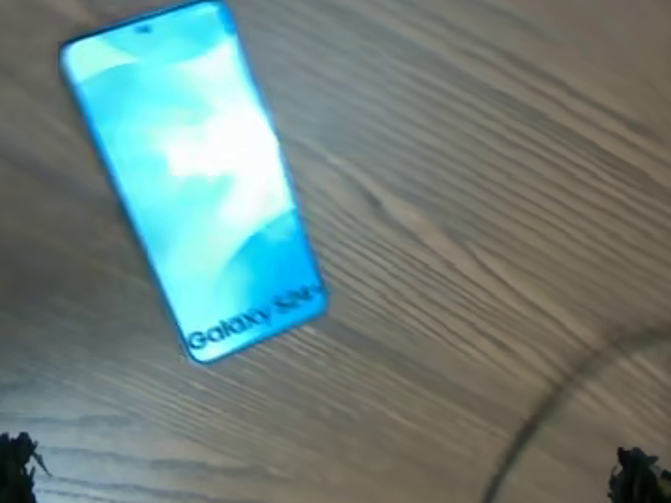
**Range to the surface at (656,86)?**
The distance between the lens and the surface at (656,86) is 36.7 centimetres.

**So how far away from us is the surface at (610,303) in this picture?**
The surface at (610,303) appears at a camera distance of 38.4 centimetres.

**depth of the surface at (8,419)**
Along the camera's viewing axis, the surface at (8,419) is 27.8 centimetres out.

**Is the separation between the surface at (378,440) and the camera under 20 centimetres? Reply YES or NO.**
NO

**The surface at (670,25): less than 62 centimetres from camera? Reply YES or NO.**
YES

